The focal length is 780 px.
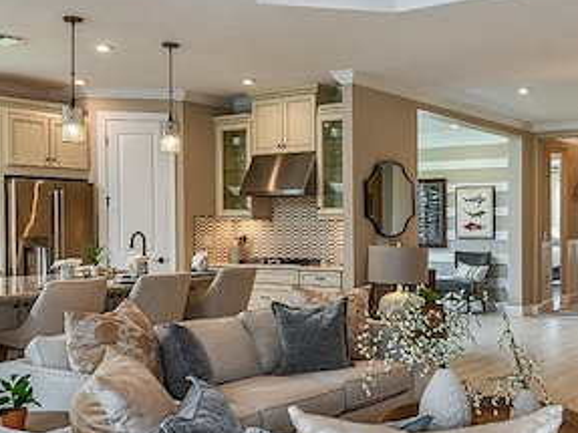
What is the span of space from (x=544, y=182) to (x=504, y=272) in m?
1.47

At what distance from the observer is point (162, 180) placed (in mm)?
8018

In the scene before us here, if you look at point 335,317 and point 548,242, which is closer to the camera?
point 335,317

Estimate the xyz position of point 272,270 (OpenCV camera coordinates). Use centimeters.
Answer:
(-15, 52, 747)

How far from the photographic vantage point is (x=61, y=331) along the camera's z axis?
4894 mm

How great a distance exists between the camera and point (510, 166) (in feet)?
35.0

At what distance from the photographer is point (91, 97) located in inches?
317

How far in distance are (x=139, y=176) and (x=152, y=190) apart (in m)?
0.18

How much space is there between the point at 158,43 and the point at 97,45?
483 mm

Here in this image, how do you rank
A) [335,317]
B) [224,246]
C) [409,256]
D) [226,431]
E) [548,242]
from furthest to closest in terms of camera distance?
[548,242] → [224,246] → [409,256] → [335,317] → [226,431]

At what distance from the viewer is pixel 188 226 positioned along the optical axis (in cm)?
806

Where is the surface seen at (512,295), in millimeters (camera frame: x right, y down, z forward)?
(3136, 1100, 10624)

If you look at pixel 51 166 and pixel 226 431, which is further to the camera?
pixel 51 166

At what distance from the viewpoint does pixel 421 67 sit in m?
6.56

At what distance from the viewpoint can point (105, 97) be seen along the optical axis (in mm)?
8031

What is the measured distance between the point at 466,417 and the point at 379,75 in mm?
4662

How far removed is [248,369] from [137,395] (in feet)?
6.40

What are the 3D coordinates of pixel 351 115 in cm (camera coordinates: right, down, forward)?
(55, -88, 679)

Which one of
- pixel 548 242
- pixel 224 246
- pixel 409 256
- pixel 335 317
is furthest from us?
pixel 548 242

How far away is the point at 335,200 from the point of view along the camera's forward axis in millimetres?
7242

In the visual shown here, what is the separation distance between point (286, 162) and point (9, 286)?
2.88 m

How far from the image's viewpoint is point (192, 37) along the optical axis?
569 centimetres

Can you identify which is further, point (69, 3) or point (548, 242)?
point (548, 242)
